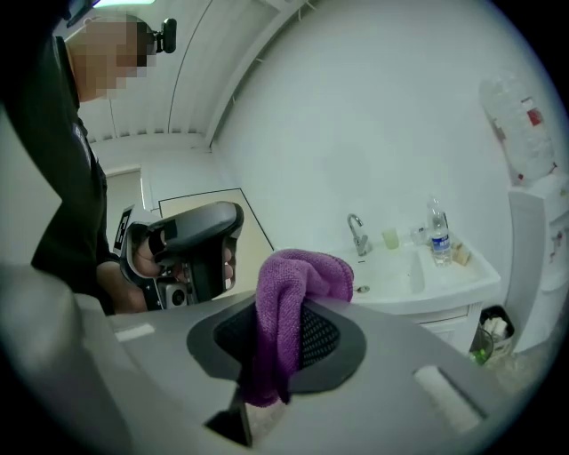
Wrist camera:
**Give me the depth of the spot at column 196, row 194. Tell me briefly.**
Somewhere near 1.231 m.

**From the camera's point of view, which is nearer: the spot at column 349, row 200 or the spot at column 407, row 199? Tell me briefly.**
The spot at column 407, row 199, I think.

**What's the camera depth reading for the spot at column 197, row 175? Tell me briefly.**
About 1.516 m from the camera.

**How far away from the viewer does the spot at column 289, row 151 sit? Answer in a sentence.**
It's about 0.982 m away.

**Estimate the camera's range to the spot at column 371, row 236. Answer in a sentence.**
Its depth is about 0.733 m.

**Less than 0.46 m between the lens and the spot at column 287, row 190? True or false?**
False

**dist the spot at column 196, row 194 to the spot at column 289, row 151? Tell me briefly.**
~1.016 m

